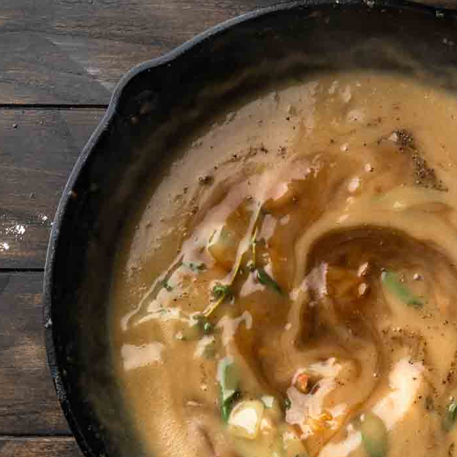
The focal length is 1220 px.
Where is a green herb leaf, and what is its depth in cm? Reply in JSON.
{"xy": [227, 385], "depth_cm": 65.5}
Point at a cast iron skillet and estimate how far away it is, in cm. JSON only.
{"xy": [180, 109], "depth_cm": 66.2}
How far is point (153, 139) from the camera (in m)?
0.66
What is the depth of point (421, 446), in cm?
65.6
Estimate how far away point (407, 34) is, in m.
0.66
